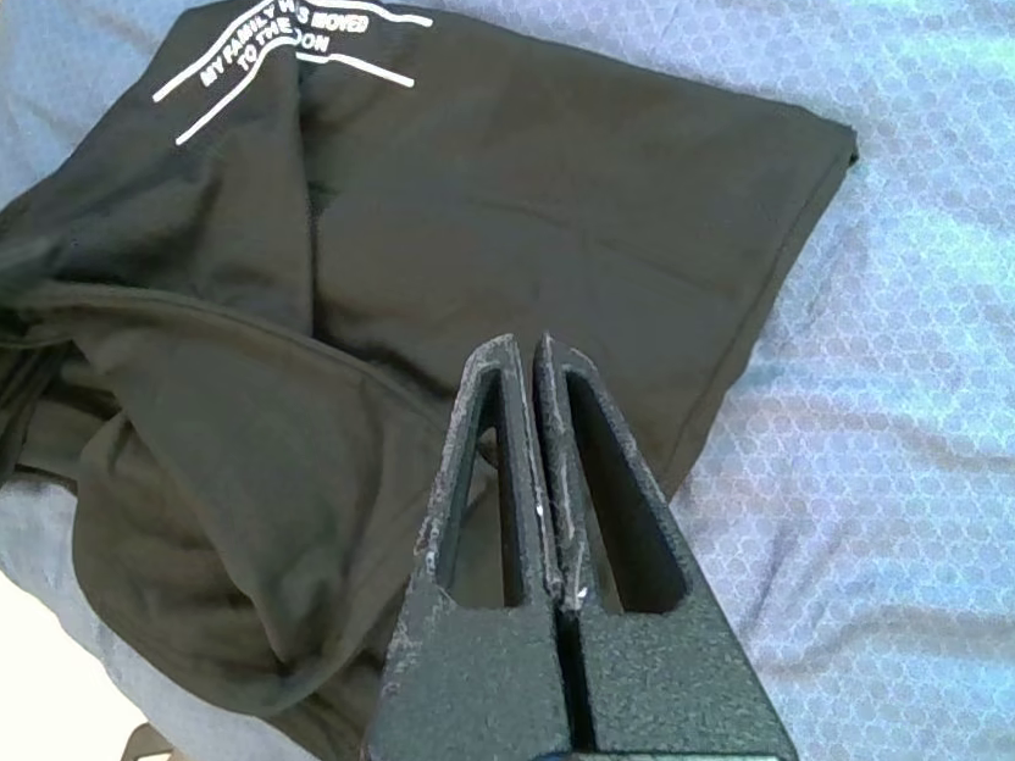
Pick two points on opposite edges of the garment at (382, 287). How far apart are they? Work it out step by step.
Actual size ≈ 33.3 cm
Endpoints: (107, 622), (579, 50)
Size in the image = √((579 − 107)² + (622 − 50)²) = 742 px
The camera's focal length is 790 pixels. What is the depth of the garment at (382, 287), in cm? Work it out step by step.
Depth = focal length × actual size ÷ size in the image = 790 × 33.3 ÷ 742 = 35.5 cm
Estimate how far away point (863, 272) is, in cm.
28.3
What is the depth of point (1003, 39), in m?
0.27
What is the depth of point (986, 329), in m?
0.27
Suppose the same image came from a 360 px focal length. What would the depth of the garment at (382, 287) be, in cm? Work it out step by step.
Depth = focal length × actual size ÷ size in the image = 360 × 33.3 ÷ 742 = 16.2 cm
